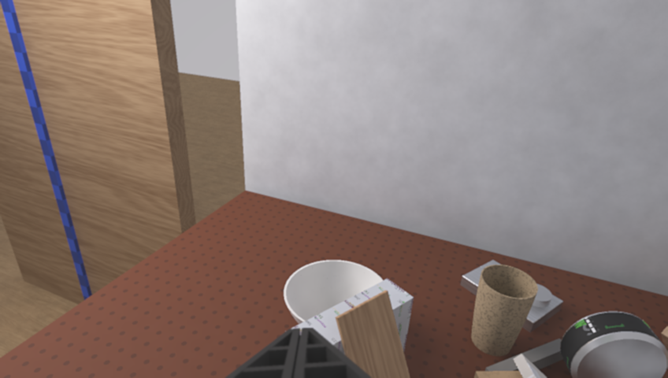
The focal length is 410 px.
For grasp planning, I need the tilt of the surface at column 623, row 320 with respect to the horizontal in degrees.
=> about 3°
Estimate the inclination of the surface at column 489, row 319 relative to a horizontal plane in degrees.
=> about 86°
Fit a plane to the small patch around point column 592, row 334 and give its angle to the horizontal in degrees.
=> about 46°
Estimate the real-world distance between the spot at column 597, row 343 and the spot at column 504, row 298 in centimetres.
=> about 8.6cm
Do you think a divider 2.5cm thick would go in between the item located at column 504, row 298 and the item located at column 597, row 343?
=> yes
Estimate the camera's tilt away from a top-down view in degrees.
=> about 64°
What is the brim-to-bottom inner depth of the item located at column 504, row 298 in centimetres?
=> about 8.2cm
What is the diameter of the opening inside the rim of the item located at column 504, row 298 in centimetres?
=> about 5.4cm
